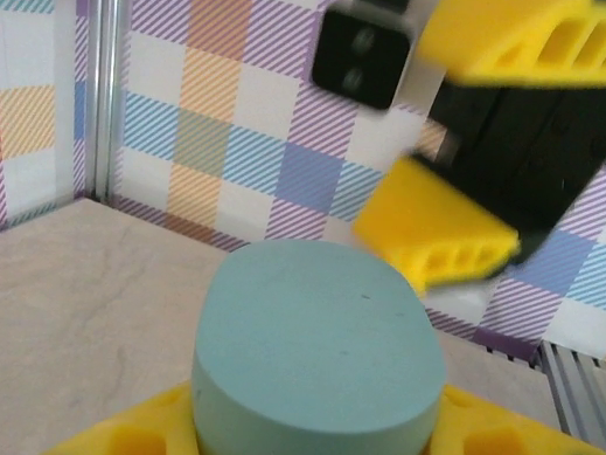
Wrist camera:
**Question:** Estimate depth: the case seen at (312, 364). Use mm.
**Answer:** 63mm.

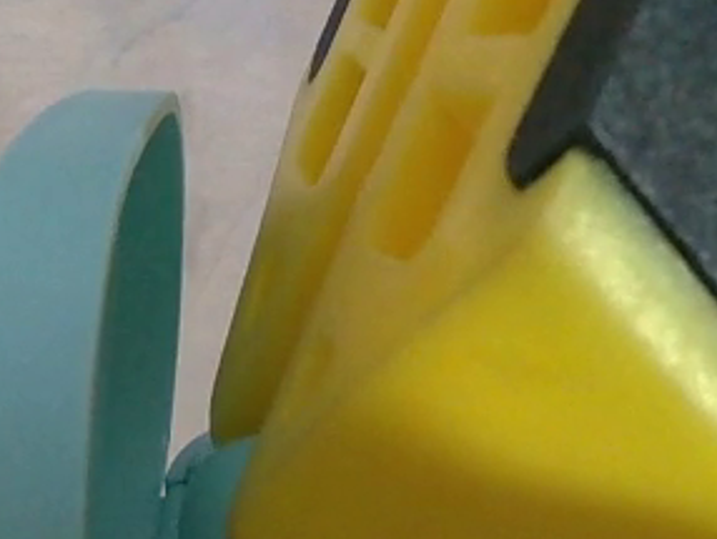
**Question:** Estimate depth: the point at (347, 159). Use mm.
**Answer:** 71mm.

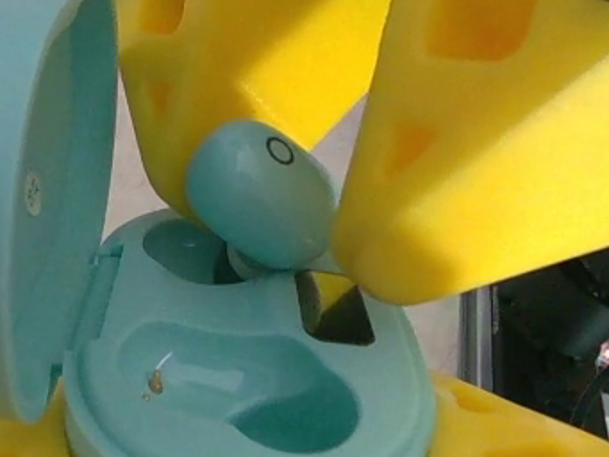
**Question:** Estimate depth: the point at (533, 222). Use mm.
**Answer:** 70mm.

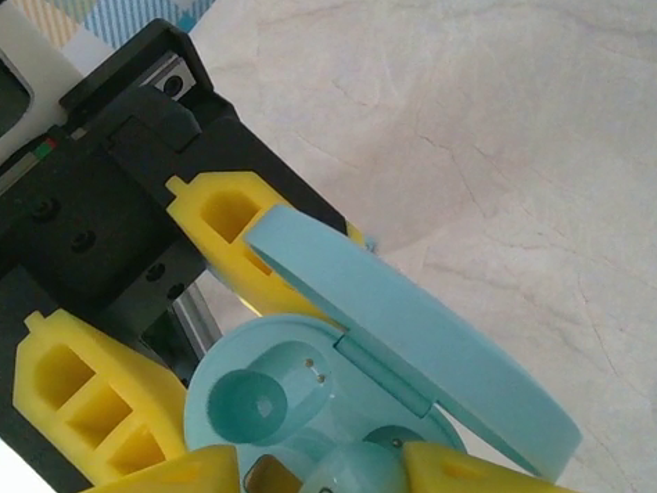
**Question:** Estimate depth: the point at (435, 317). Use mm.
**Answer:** 68mm.

